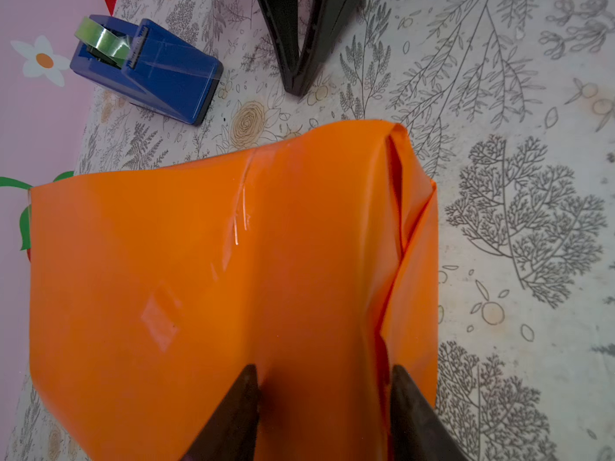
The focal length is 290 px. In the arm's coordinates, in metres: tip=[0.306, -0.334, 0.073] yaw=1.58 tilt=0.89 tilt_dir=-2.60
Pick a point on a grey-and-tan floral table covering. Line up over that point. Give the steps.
Grey-and-tan floral table covering: pixel (560, 61)
Spot straight below the gripper: (323, 382)
Offset right in the picture ≈ 0.090 m
Offset up in the picture ≈ 0.124 m
Picture right, in the arm's axes = (cos(yaw), sin(yaw)) = (cos(1.58), sin(1.58)) = (-0.009, 1.000)
Picture up, in the arm's axes = (-sin(yaw), cos(yaw)) = (-1.000, -0.009)
Move = offset right × picture right + offset up × picture up = 0.090 × (-0.009, 1.000) + 0.124 × (-1.000, -0.009) = (-0.125, 0.089) m
New position = tip + move = (0.306, -0.334) + (-0.125, 0.089) = (0.181, -0.245) m
Length of the move = √((-0.125)² + 0.089²) = 0.153 m
Lined up before the move (within 0.02 m)? 0.153 ≥ 0.02, so no
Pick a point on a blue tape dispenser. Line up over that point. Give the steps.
Blue tape dispenser: pixel (139, 61)
Spot straight below the gripper: (323, 382)
Offset right in the picture ≈ -0.166 m
Offset up in the picture ≈ 0.192 m
Picture right, in the arm's axes = (cos(yaw), sin(yaw)) = (cos(1.58), sin(1.58)) = (-0.009, 1.000)
Picture up, in the arm's axes = (-sin(yaw), cos(yaw)) = (-1.000, -0.009)
Move = offset right × picture right + offset up × picture up = -0.166 × (-0.009, 1.000) + 0.192 × (-1.000, -0.009) = (-0.191, -0.168) m
New position = tip + move = (0.306, -0.334) + (-0.191, -0.168) = (0.115, -0.502) m
Length of the move = √((-0.191)² + (-0.168)²) = 0.254 m
Lined up before the move (within 0.02 m)? 0.254 ≥ 0.02, so no
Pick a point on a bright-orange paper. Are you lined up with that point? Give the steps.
Bright-orange paper: pixel (261, 257)
Spot straight below the gripper: (323, 382)
Offset right in the picture ≈ -0.017 m
Offset up in the picture ≈ 0.037 m
Picture right, in the arm's axes = (cos(yaw), sin(yaw)) = (cos(1.58), sin(1.58)) = (-0.009, 1.000)
Picture up, in the arm's axes = (-sin(yaw), cos(yaw)) = (-1.000, -0.009)
Move = offset right × picture right + offset up × picture up = -0.017 × (-0.009, 1.000) + 0.037 × (-1.000, -0.009) = (-0.037, -0.017) m
New position = tip + move = (0.306, -0.334) + (-0.037, -0.017) = (0.269, -0.351) m
Length of the move = √((-0.037)² + (-0.017)²) = 0.041 m
Lined up (within 0.02 m)? 0.041 ≥ 0.02, so no
